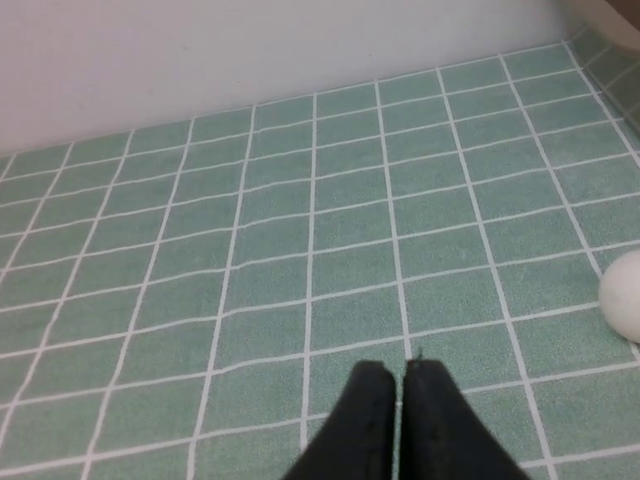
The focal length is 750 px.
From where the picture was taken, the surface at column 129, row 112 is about 0.569 meters away.
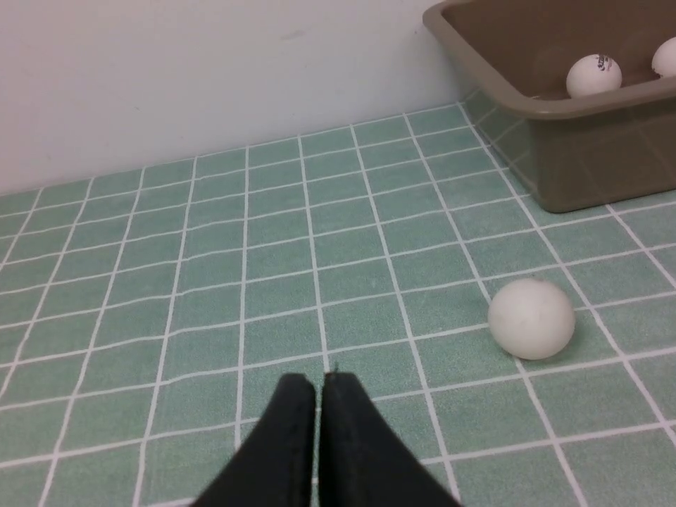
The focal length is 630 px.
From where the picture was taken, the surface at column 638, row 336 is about 0.323 meters away.
